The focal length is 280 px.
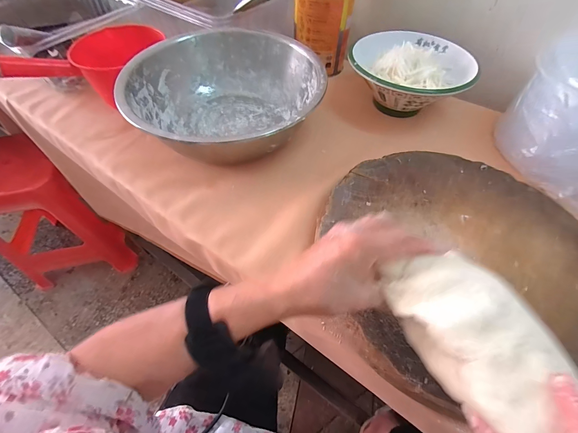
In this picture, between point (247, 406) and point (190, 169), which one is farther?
point (190, 169)

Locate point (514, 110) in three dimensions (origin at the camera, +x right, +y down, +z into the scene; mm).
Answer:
(402, -190, 497)

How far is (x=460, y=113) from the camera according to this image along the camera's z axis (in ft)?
1.85

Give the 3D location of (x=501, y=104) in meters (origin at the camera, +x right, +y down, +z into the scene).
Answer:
(0.464, -0.245, 0.607)

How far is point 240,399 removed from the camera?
0.42m

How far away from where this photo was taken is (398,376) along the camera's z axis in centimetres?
27.7

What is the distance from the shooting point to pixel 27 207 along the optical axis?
82.3 cm

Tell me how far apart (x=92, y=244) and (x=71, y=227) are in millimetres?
101

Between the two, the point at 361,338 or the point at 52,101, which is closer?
the point at 361,338

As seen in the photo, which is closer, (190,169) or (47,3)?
(190,169)

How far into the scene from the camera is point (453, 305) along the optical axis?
0.651ft

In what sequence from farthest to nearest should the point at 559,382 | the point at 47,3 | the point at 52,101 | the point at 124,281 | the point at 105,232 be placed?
1. the point at 124,281
2. the point at 105,232
3. the point at 47,3
4. the point at 52,101
5. the point at 559,382

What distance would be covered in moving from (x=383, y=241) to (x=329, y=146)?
0.34 metres

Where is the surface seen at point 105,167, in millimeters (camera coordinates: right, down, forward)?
(-323, -87, 491)

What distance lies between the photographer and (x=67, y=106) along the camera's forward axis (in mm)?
592

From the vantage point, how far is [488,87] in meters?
0.60

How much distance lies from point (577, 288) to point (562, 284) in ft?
0.05

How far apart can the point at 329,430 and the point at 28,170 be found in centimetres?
125.0

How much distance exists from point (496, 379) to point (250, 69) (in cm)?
64.4

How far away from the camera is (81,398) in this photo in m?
0.19

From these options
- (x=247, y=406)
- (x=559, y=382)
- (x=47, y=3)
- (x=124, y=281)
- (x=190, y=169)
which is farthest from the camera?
(x=124, y=281)

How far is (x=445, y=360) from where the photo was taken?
20.6 cm

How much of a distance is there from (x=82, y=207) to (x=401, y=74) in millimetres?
981
